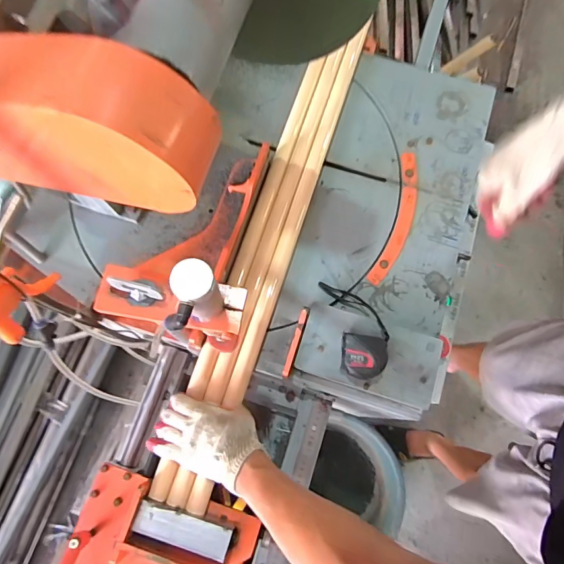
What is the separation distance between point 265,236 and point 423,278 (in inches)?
10.48

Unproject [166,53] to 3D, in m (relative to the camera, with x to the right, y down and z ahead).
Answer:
(-0.091, -0.180, 0.343)

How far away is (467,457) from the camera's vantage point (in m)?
1.018

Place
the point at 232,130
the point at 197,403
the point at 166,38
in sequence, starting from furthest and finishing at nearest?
1. the point at 232,130
2. the point at 197,403
3. the point at 166,38

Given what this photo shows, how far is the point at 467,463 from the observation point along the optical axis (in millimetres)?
1001

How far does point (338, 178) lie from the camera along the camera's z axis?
0.740 m

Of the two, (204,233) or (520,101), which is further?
(520,101)

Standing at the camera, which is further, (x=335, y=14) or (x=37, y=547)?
(x=37, y=547)

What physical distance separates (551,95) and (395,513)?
71.51 inches

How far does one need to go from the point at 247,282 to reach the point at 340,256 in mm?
163

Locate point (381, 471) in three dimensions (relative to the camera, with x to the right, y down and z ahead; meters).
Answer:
(0.286, 0.547, 1.193)

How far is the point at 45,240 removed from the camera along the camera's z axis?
2.354ft

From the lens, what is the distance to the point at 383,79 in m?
0.805

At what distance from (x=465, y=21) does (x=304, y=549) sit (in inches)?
75.75

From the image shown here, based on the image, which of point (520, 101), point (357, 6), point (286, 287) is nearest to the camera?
point (357, 6)

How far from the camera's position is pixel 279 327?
657 millimetres

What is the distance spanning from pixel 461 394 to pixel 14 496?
4.527 ft

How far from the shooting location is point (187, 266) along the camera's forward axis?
0.354 metres

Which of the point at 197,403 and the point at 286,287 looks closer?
the point at 197,403

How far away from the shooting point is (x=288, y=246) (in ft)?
2.261

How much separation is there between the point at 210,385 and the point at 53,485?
0.994m

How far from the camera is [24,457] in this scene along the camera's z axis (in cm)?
124.2

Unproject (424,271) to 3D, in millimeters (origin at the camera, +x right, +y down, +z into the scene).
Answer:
(235, -16, 696)
